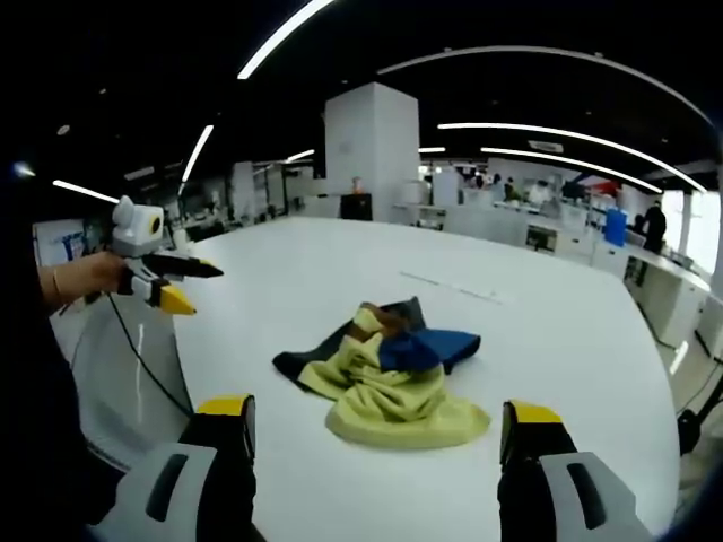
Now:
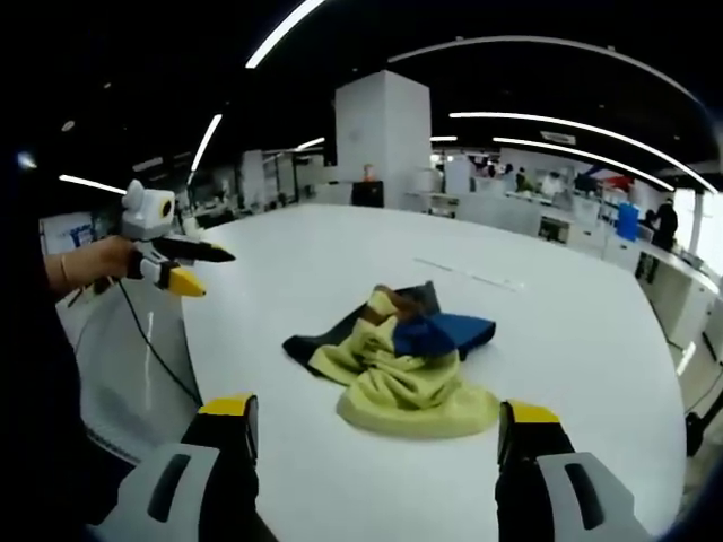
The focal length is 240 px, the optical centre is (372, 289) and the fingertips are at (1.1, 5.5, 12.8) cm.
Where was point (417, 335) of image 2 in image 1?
[402, 351]
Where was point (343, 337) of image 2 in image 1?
[331, 353]
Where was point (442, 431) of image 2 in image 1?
[427, 443]
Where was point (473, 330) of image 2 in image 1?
[458, 344]
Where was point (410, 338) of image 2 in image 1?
[395, 354]
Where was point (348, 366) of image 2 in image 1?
[336, 381]
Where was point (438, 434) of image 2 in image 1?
[424, 445]
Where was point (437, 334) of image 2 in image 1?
[422, 350]
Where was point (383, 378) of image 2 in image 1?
[370, 393]
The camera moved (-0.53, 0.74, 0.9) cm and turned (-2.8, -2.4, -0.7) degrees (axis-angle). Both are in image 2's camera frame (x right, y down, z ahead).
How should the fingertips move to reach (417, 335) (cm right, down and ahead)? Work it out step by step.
Match in image 1: (402, 351)
Lens distortion: small
Corrected for the turn = (402, 351) rotated by (2.8, 2.4, 0.7) degrees = (411, 339)
Shift in x = 411 − 417 = -6 px, too small to triangulate
Depth ≈ 28.1 cm
Right of the camera ≈ 5.4 cm
Down from the camera ≈ 5.5 cm
Offset = (right, down, depth) − fingertips = (5.4, 5.5, 28.1) − (1.1, 5.5, 12.8) = (4.3, 0.0, 15.3) cm
If I closed now, would that point be between the fingertips? no
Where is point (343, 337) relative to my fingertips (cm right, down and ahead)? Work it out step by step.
Match in image 1: (331, 353)
Lens distortion: small
Corrected for the turn = (331, 353) rotated by (2.8, 2.4, 0.7) degrees = (341, 340)
Shift in y = 340 − 337 = 3 px, too small to triangulate
Depth ≈ 34.9 cm
Right of the camera = (x − centre x) × depth ÷ focal length = (343 − 372) × 34.9 ÷ 240 = -4.2 cm
Down from the camera = (y − centre y) × depth ÷ focal length = (337 − 289) × 34.9 ÷ 240 = 7.0 cm
Offset = (right, down, depth) − fingertips = (-4.2, 7.0, 34.9) − (1.1, 5.5, 12.8) = (-5.3, 1.5, 22.1) cm
If I closed now, would that point be between the fingertips? no
